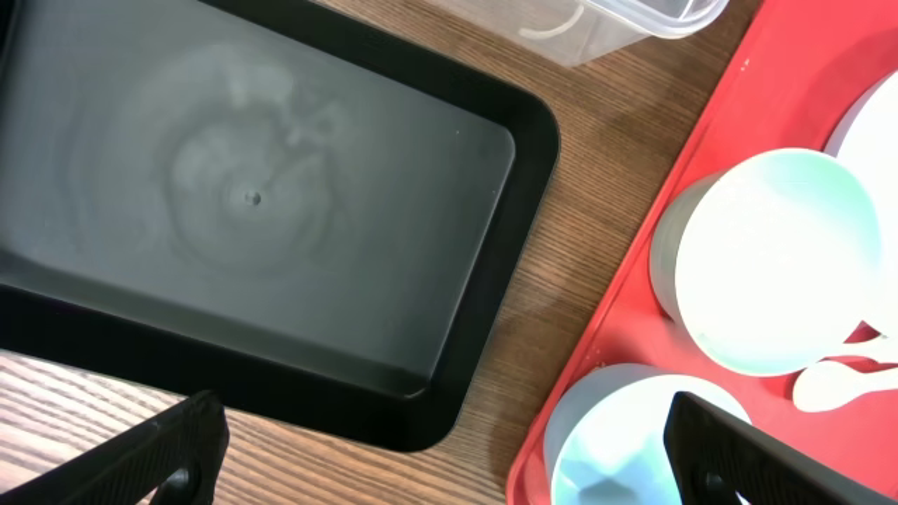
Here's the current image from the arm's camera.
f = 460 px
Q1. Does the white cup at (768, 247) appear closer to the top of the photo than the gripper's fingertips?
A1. yes

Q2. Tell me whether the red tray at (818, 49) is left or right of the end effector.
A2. right

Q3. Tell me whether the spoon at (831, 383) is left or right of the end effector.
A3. right

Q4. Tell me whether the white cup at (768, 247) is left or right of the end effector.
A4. right

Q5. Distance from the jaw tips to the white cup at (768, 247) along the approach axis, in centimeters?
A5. 18.0

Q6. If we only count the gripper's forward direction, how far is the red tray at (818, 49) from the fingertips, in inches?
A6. 8.8

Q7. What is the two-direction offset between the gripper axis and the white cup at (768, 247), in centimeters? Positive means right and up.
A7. (19.6, -4.6)

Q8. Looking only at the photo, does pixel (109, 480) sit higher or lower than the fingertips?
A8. lower

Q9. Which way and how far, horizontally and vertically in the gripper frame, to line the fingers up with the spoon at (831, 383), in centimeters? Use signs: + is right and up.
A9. (25.1, -13.5)

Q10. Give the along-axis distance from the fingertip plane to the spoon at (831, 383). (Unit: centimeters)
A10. 15.8

